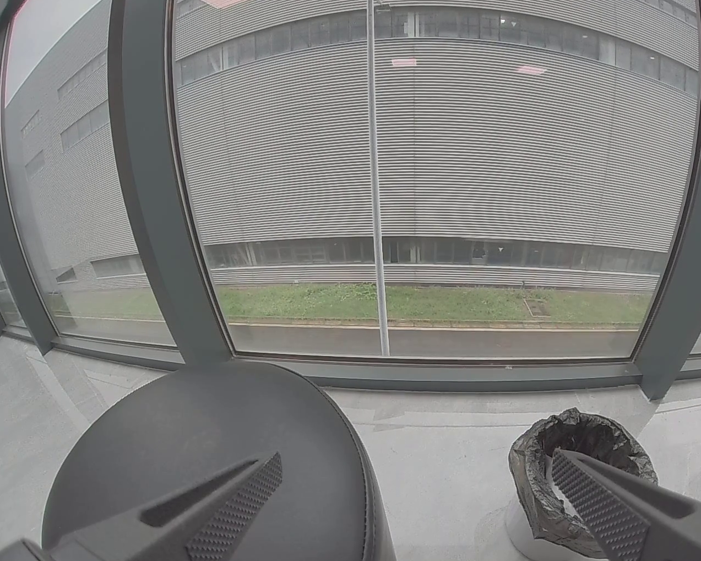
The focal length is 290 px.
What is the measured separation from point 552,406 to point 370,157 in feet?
2.73

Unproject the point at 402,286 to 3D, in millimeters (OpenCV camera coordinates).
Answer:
(141, 17, 774)

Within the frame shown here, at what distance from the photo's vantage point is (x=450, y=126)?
1.930 feet

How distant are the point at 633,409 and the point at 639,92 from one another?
89.6 cm

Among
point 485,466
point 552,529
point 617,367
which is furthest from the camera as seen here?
point 617,367

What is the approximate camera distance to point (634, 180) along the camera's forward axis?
493 mm

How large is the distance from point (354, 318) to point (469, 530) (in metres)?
0.62

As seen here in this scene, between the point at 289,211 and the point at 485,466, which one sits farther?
the point at 289,211

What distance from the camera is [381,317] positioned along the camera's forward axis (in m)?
0.82

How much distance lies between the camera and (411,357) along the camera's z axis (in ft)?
2.80

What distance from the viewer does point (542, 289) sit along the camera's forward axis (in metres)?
0.68

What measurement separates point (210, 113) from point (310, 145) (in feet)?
1.00

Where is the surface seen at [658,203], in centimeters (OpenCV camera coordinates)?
(80.4, -24.5, 48.4)

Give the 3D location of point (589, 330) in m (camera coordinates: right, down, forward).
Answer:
(0.728, 0.140, 0.677)

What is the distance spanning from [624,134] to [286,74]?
831 mm

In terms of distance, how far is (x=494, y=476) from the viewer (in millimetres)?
500

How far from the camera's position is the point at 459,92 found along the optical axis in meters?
0.55

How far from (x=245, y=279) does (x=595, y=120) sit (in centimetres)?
103.8

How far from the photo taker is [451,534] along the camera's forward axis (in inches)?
16.15

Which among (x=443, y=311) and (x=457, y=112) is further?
(x=443, y=311)

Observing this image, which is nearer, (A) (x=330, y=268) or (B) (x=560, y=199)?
(B) (x=560, y=199)

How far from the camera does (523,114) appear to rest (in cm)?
53.1

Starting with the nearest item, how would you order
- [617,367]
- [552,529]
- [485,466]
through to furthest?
[552,529]
[485,466]
[617,367]
